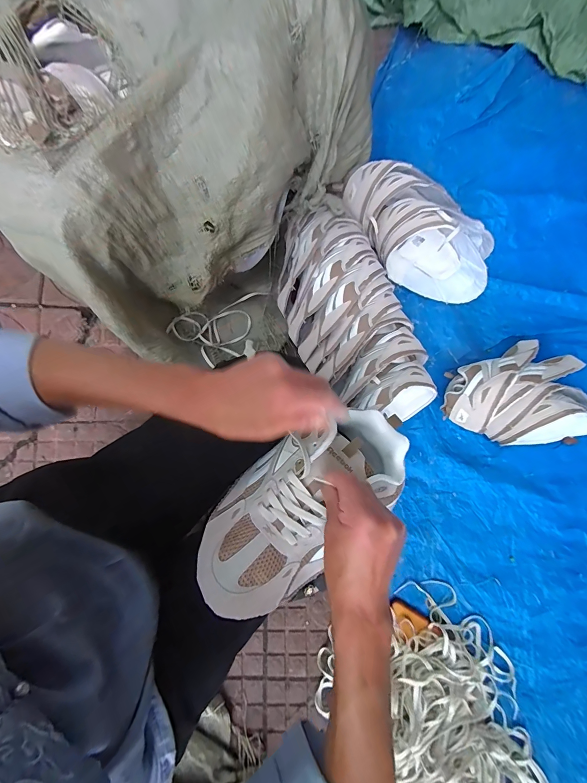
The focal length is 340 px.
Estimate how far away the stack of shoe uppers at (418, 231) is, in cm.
71.5
